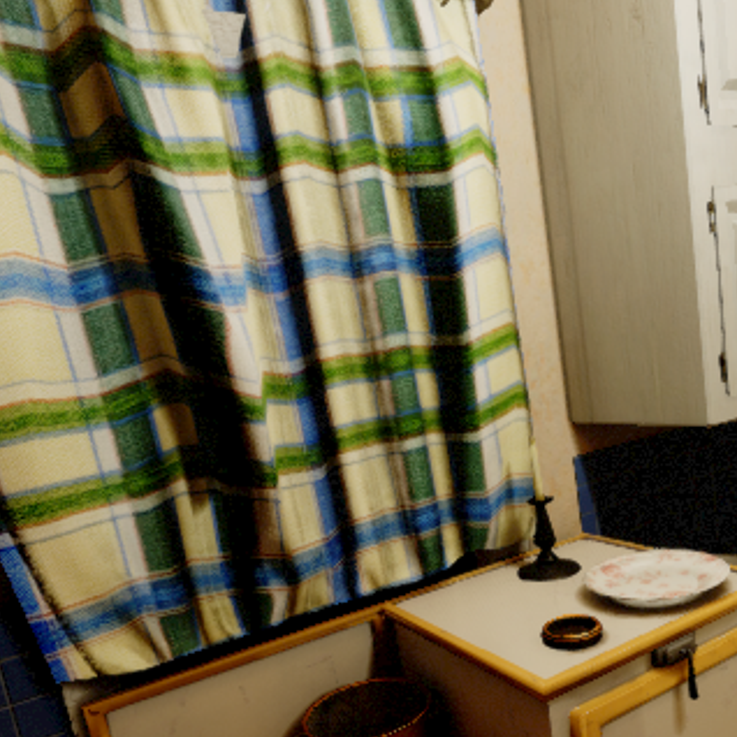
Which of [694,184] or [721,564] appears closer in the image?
[721,564]

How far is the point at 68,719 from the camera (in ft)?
4.57

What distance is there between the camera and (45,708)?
1.38 meters

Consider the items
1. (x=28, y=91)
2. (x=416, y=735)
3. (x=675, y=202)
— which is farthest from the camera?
(x=675, y=202)

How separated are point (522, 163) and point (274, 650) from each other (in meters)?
1.30

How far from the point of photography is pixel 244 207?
1586mm

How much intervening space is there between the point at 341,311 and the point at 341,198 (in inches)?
9.3

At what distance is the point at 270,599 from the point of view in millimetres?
1468

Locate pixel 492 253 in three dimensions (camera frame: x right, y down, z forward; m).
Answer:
(0.29, -0.25, 1.71)

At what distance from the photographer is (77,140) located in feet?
4.85

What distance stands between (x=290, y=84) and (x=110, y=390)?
0.68 metres

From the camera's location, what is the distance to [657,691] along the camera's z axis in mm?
1190

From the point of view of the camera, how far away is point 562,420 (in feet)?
6.34

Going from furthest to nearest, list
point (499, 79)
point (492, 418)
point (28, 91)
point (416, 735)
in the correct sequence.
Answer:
point (499, 79) → point (492, 418) → point (28, 91) → point (416, 735)

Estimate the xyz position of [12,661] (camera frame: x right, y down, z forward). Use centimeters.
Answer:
(-62, 53, 137)

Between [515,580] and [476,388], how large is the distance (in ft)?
1.49

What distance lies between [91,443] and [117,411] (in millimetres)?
73

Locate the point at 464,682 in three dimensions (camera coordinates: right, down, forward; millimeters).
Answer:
(187, 614, 1363)

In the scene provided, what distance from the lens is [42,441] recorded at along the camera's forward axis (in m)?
1.37

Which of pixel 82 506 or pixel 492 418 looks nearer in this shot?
pixel 82 506

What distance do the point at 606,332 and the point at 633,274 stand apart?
0.54 ft

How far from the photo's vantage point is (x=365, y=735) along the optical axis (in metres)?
1.56
